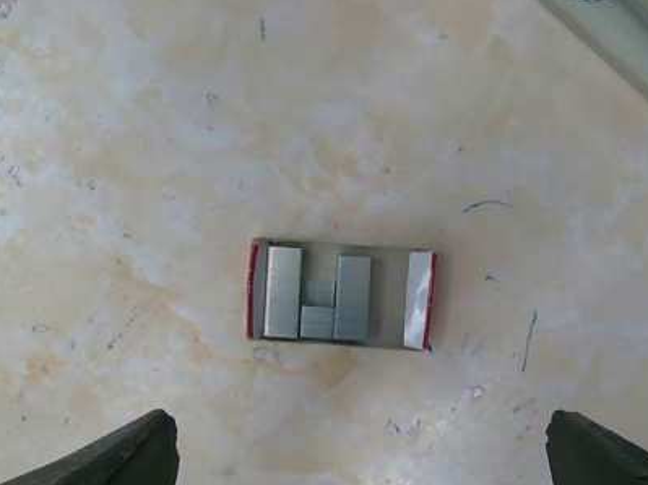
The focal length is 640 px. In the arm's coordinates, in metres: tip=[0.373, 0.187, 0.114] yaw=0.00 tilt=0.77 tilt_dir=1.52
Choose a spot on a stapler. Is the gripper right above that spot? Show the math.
Stapler: pixel (634, 0)
Going straight down, the gripper lands at: (358, 362)
Gap right in the image ≈ 0.093 m
Gap up in the image ≈ 0.128 m
Image right, in the arm's axes = (cos(yaw), sin(yaw)) = (cos(0.00), sin(0.00)) = (1.000, 0.000)
Image up, in the arm's axes = (-sin(yaw), cos(yaw)) = (0.000, 1.000)
Move = gap right × image right + gap up × image up = 0.093 × (1.000, 0.000) + 0.128 × (0.000, 1.000) = (0.093, 0.128) m
Goal = tip + move = (0.373, 0.187) + (0.093, 0.128) = (0.466, 0.315) m
Length of the move = √(0.093² + 0.128²) = 0.158 m
Lined up (within 0.02 m)? 0.158 ≥ 0.02, so no
